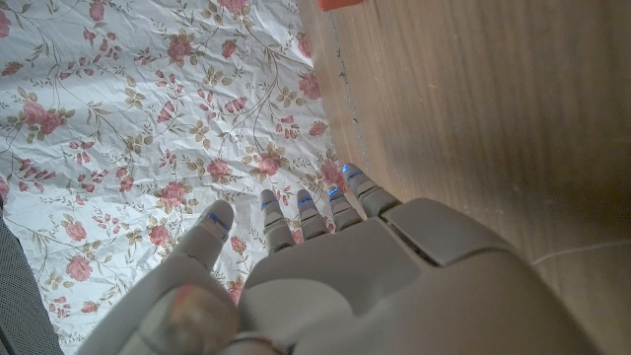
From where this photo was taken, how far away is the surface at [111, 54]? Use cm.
52.9
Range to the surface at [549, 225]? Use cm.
8.5
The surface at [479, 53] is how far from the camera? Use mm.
94
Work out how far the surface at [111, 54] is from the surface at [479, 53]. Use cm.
73.7
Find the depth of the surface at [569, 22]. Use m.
0.064
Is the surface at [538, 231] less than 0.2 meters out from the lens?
yes
